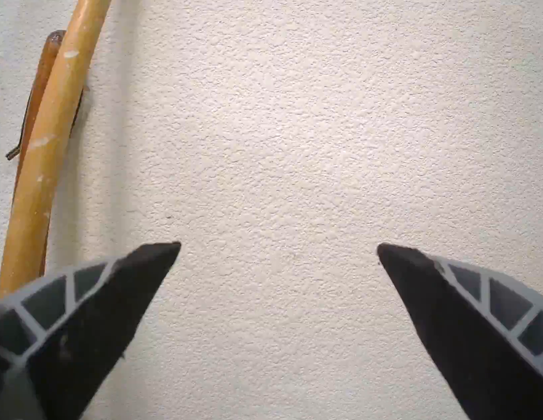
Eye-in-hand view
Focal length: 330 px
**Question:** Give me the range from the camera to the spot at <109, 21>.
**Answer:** 26.2 centimeters.

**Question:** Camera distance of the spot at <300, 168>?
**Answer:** 26.6 centimeters.

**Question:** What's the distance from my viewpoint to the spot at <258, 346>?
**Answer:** 27.9 centimeters.

